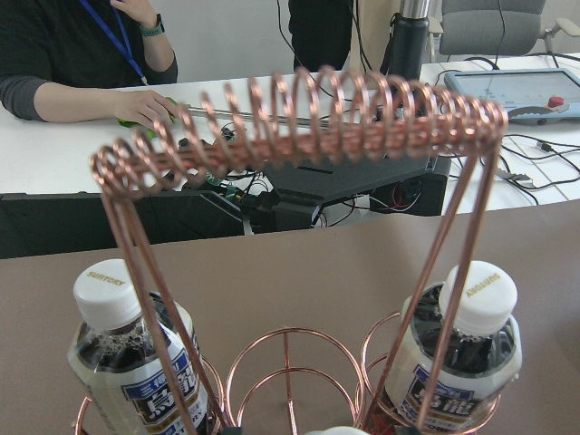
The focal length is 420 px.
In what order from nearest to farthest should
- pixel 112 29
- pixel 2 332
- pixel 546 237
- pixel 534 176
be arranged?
1. pixel 2 332
2. pixel 546 237
3. pixel 534 176
4. pixel 112 29

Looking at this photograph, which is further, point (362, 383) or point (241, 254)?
point (241, 254)

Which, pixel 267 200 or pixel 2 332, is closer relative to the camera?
pixel 2 332

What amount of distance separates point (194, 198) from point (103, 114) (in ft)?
1.790

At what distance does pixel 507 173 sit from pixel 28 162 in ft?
3.003

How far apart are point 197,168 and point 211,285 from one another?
391mm

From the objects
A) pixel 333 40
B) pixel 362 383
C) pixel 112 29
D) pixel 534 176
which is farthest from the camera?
pixel 333 40

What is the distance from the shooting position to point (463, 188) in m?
0.121

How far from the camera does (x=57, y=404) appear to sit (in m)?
0.372

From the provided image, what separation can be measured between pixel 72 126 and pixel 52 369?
697mm

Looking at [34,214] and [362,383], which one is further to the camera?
[34,214]

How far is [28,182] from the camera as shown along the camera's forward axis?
2.599 feet

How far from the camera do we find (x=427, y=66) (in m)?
1.120

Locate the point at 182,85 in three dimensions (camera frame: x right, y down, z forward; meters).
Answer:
(-0.277, -0.346, 1.085)

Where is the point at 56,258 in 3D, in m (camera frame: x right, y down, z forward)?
(-0.278, 0.046, 0.501)

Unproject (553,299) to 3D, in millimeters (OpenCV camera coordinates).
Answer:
(275, 83, 440)

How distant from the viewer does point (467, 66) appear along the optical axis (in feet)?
3.634

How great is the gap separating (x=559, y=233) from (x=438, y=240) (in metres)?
0.461

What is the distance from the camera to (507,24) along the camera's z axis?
5.944 feet

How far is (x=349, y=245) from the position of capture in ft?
1.653

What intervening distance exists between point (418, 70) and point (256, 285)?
0.689 metres

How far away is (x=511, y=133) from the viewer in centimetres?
86.9

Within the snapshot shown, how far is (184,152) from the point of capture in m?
0.087
